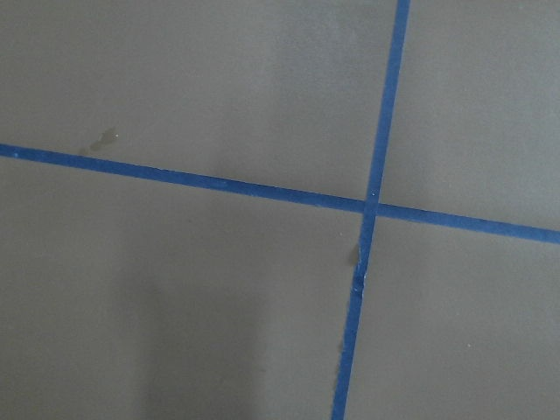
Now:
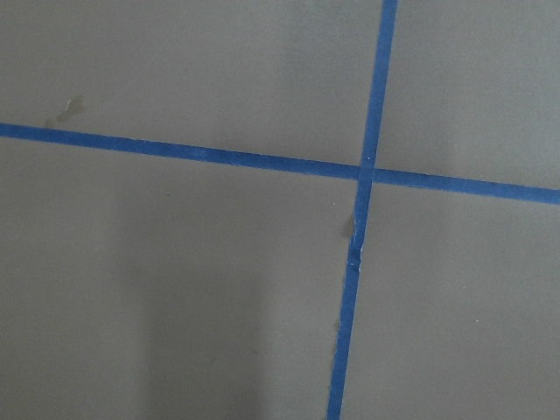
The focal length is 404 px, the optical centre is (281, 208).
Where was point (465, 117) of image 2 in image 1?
[458, 161]
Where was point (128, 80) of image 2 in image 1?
[158, 116]
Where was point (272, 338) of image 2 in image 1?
[280, 357]
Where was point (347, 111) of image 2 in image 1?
[355, 152]
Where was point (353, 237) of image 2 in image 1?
[358, 265]
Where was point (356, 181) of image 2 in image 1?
[361, 214]
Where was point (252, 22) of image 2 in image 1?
[273, 70]
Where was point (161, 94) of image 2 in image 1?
[188, 130]
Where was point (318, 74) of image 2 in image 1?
[330, 118]
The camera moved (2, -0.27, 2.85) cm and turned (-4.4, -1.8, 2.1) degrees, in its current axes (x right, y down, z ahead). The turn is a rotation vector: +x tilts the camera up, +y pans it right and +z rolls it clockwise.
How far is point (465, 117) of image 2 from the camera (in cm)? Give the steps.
In image 1: (458, 161)
Lens distortion: small
With the camera's turn undone = (458, 161) rotated by (4.4, 1.8, -2.1) degrees = (473, 121)
Shift in x = 473 − 465 = 8 px, too small to triangulate
Estimated depth ≈ 28.4 cm
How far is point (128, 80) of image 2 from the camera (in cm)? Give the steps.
In image 1: (158, 116)
Lens distortion: small
With the camera's turn undone = (158, 116) rotated by (4.4, 1.8, -2.1) degrees = (166, 88)
Shift in x = 166 − 128 = 38 px
Pixels from centre = 166 − 281 = -115 px
Depth = (focal length × move right − pixels from centre × move ahead) / shift = (404 × 2 − (-115) × 2.85) / 38 = (808 − (-327.75)) / 38 = 1135.75 / 38 = 29.9 cm
